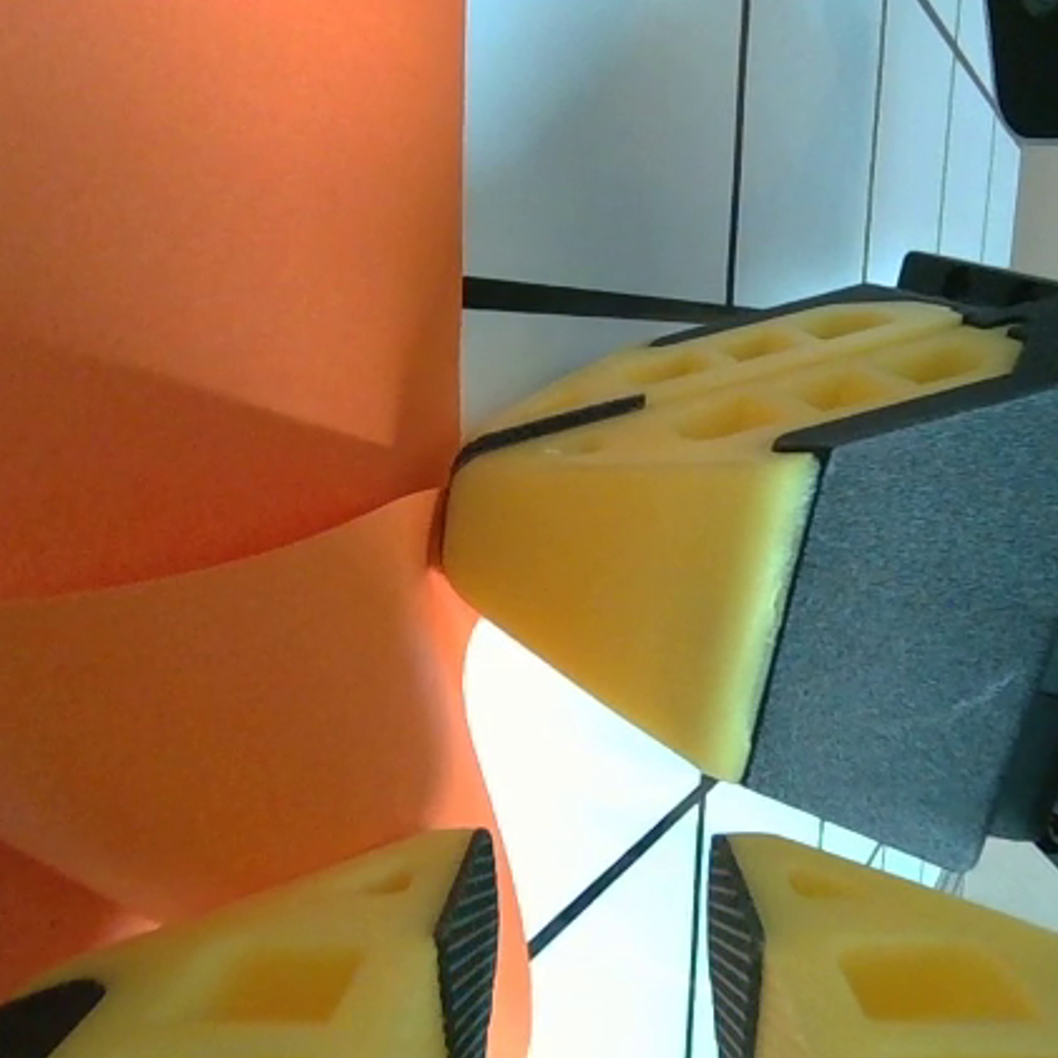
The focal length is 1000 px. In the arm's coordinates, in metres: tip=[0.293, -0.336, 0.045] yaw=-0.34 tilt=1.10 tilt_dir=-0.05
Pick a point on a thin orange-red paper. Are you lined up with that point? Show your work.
Thin orange-red paper: at (126, 157)
Spot straight below the gripper: (338, 797)
Gap right in the picture: about -0.018 m
Gap up in the picture: about 0.065 m
Picture right, in the arm's axes = (cos(yaw), sin(yaw)) = (cos(-0.34), sin(-0.34)) = (0.943, -0.333)
Picture up, in the arm's axes = (-sin(yaw), cos(yaw)) = (0.333, 0.943)
Move = gap right * picture right + gap up * picture up = -0.018 * (0.943, -0.333) + 0.065 * (0.333, 0.943) = (0.005, 0.067) m
Target = tip + move = (0.293, -0.336) + (0.005, 0.067) = (0.298, -0.269) m
Length of the move = sqrt(0.005^2 + 0.067^2) = 0.067 m
Lined up (within 0.02 m)? 0.067 >= 0.02, so no
